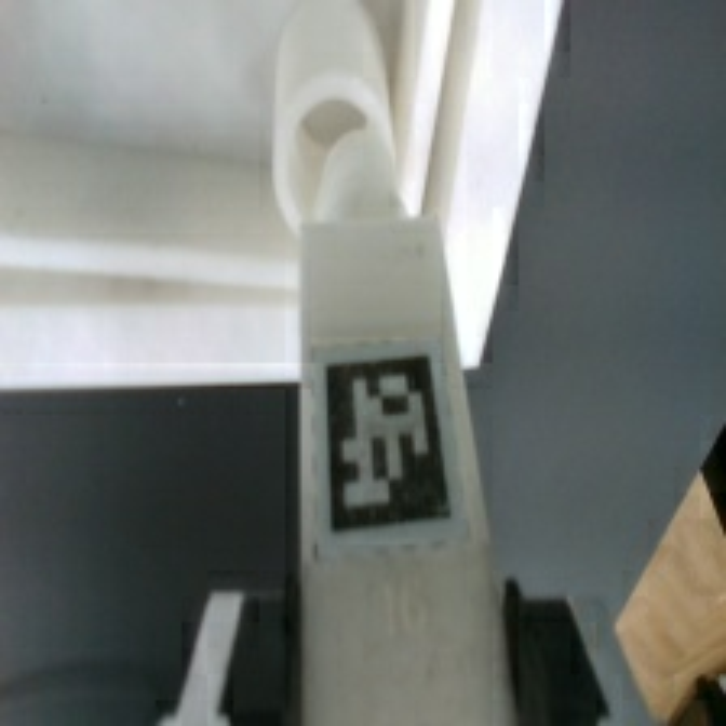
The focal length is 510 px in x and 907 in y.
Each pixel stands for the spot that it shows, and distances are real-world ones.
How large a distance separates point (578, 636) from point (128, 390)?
0.19 metres

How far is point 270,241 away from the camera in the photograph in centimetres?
15.6

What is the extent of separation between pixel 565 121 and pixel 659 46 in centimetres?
3.1

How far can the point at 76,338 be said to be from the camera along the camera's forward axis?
0.16 metres

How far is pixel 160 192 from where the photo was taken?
156 mm

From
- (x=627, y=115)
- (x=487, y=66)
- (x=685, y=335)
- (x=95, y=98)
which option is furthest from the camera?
(x=685, y=335)

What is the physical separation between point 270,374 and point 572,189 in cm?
11.6

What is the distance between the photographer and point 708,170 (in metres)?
0.19

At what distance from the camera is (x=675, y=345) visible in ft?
0.77

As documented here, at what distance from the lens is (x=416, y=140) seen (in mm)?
148

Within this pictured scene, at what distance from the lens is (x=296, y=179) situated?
0.478ft

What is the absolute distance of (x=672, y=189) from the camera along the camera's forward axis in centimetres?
19.4

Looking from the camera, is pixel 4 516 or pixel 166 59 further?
pixel 4 516

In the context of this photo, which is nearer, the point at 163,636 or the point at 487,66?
the point at 487,66

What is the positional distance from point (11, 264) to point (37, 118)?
1.14 inches

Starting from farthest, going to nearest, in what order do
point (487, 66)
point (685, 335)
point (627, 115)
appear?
point (685, 335), point (627, 115), point (487, 66)

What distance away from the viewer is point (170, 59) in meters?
0.15

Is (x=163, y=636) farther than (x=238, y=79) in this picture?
Yes

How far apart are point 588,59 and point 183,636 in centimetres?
26.3

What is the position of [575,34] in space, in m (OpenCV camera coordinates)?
(0.065, -0.058, 0.163)

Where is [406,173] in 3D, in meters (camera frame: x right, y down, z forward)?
(0.012, -0.031, 0.153)

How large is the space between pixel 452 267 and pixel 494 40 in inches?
1.68

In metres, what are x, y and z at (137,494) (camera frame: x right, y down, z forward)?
(-0.106, 0.036, 0.237)
